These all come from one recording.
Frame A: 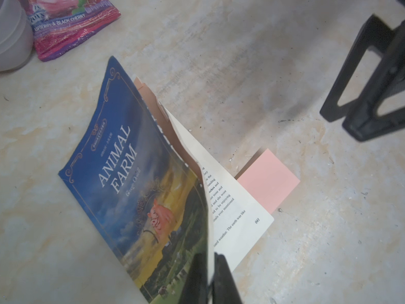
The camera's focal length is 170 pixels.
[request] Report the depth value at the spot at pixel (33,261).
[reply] About 0.173 m
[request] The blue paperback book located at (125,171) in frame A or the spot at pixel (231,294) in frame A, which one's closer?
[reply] The spot at pixel (231,294) in frame A
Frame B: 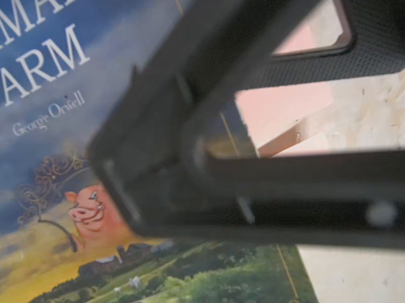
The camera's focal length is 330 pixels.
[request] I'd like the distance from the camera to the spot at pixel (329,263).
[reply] About 0.218 m
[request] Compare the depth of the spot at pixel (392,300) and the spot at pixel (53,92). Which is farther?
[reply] The spot at pixel (392,300)
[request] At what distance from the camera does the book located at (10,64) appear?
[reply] About 0.122 m
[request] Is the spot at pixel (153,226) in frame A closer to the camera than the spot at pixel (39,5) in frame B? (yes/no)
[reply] No
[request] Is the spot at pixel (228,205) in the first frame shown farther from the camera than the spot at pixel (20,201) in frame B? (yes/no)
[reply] Yes
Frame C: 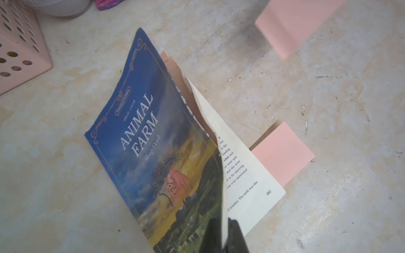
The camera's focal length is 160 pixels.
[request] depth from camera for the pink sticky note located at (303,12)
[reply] About 0.131 m
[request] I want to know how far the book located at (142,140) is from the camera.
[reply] About 0.164 m
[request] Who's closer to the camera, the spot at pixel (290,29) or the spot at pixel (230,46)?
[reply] The spot at pixel (290,29)
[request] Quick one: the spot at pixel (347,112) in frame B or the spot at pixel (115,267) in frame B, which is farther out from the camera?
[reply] The spot at pixel (347,112) in frame B
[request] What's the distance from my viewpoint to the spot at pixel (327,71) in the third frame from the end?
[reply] About 0.244 m
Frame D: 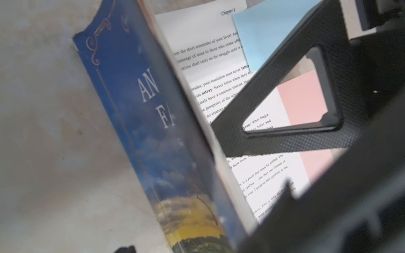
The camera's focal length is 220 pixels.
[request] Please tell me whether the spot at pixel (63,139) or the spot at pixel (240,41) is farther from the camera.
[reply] The spot at pixel (240,41)
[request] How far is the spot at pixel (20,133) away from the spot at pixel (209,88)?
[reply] About 0.130 m
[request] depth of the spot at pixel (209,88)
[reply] About 0.192 m
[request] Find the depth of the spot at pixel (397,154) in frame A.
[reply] About 0.210 m
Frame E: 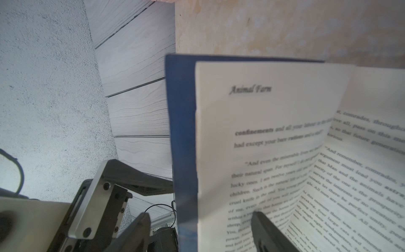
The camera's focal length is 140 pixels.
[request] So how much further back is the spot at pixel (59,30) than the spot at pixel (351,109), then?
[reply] About 0.272 m
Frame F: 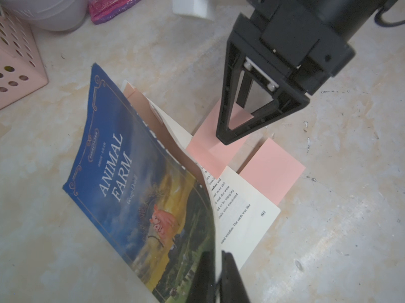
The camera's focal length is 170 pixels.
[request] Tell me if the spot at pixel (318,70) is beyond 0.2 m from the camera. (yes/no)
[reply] No
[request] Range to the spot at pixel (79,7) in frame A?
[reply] About 0.258 m
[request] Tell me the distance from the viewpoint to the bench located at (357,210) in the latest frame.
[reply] About 0.165 m
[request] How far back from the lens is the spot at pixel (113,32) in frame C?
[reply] About 0.255 m
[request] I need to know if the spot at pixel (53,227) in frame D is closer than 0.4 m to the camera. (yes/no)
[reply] Yes
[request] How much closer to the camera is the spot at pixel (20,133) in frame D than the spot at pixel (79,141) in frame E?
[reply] 0.320 m
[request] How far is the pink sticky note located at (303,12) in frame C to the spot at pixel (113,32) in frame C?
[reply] About 0.254 m
